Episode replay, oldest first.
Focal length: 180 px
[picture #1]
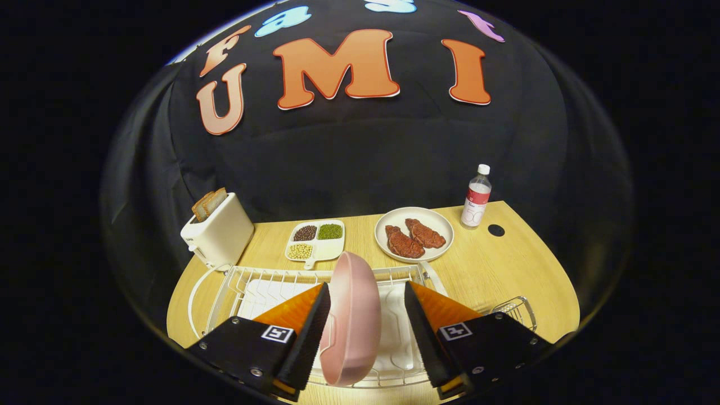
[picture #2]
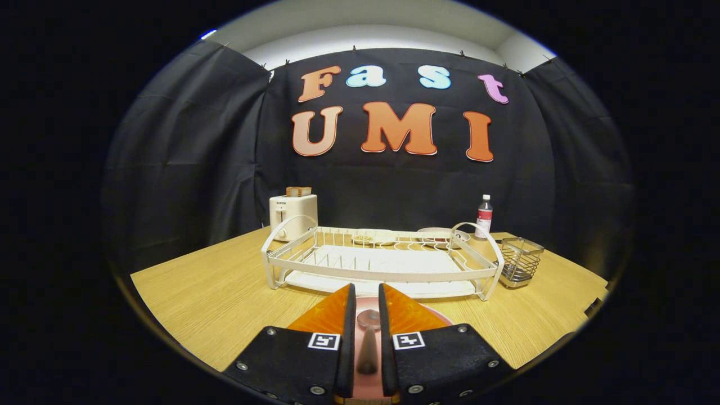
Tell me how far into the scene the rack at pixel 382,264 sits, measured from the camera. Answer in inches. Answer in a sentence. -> The distance between the camera and the rack at pixel 382,264 comes out to 16.1 in.
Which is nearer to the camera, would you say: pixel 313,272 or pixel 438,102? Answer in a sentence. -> In this photo, of pixel 313,272 and pixel 438,102, the one closer to the camera is pixel 313,272.
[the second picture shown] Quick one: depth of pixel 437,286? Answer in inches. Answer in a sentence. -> Seen from the camera, pixel 437,286 lies at a depth of 11.5 in.
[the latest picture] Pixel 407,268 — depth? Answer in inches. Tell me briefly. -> The photo places pixel 407,268 at a depth of 15.4 in.
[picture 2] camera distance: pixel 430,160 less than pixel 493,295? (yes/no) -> No.
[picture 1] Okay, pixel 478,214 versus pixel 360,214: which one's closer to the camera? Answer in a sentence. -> Between pixel 478,214 and pixel 360,214, the lens is nearest to pixel 478,214.
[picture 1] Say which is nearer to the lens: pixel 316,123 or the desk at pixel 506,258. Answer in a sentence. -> Between pixel 316,123 and the desk at pixel 506,258, the one closer to the camera is the desk at pixel 506,258.
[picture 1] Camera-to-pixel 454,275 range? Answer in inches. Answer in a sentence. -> As far as I can tell, pixel 454,275 is 13.2 in from the camera.
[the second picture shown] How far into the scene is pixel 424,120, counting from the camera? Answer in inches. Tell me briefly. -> Measured from the camera, pixel 424,120 is 30.0 in away.
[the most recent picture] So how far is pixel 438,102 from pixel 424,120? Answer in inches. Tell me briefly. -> The estimated distance from pixel 424,120 to pixel 438,102 is 6.4 in.
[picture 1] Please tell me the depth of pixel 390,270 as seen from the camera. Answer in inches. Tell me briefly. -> The distance between the lens and pixel 390,270 is 11.8 in.
